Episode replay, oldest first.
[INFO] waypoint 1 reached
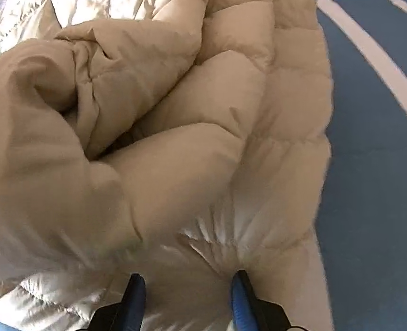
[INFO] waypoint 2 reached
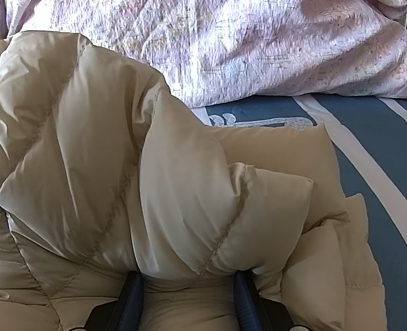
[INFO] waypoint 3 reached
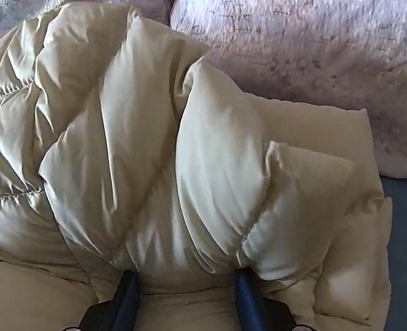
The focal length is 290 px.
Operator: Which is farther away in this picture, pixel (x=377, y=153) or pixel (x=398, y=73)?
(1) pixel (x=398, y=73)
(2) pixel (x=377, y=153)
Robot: (2) pixel (x=377, y=153)
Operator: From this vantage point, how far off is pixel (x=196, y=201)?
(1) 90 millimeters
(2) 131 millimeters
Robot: (1) 90 millimeters
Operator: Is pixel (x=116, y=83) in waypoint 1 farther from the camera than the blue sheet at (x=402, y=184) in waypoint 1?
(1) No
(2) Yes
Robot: (1) No
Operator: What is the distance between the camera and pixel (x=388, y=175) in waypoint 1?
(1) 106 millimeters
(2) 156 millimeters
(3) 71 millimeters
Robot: (2) 156 millimeters
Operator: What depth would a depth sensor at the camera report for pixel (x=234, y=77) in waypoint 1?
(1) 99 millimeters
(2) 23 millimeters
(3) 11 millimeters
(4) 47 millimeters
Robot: (1) 99 millimeters
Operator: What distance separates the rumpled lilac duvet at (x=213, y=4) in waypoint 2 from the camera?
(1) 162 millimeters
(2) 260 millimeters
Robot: (2) 260 millimeters
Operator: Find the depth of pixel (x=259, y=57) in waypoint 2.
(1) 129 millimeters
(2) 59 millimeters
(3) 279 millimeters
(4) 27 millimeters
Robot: (3) 279 millimeters
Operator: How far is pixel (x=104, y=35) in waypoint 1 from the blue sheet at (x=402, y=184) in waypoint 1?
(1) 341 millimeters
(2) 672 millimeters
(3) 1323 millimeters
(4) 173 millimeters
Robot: (4) 173 millimeters
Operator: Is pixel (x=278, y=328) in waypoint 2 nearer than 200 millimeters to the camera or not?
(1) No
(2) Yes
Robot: (2) Yes
